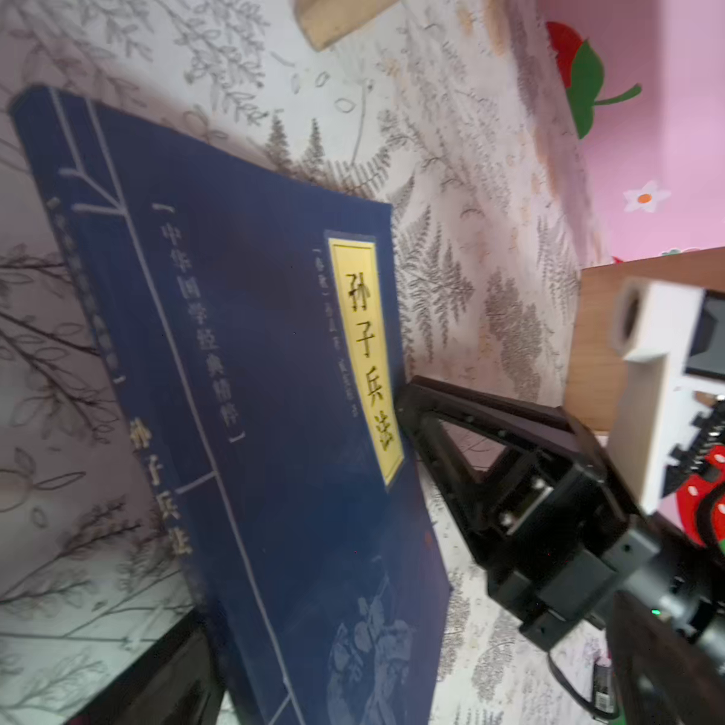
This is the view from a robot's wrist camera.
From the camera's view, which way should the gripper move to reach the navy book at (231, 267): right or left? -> Left.
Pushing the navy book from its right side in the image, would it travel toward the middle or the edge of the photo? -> The edge.
